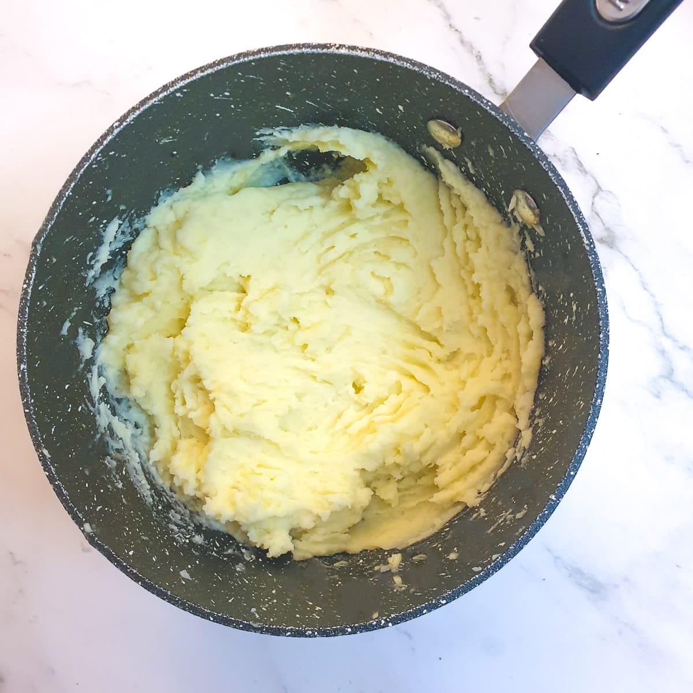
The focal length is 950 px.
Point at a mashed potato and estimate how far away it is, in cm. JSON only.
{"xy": [327, 345], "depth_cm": 36.6}
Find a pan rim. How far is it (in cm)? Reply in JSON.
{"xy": [245, 59], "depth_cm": 31.8}
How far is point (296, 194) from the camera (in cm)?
36.9
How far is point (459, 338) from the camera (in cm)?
35.8
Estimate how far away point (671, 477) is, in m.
0.36
